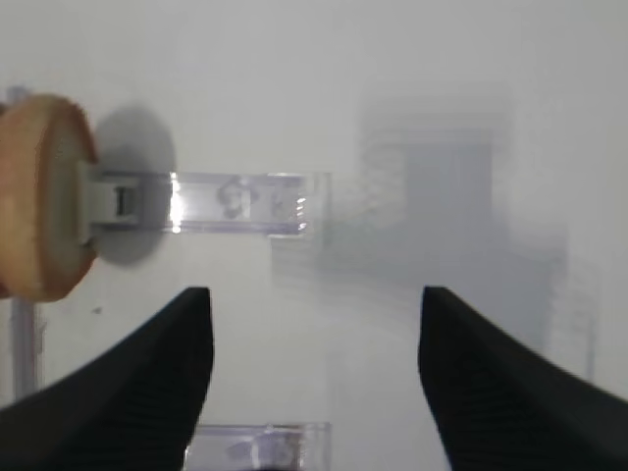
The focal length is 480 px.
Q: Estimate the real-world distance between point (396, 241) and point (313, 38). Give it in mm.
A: 124
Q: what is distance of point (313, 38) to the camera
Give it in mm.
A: 268
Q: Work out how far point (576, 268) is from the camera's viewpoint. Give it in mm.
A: 281
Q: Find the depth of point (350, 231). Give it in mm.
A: 275
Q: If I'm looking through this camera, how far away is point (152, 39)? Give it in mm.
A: 265
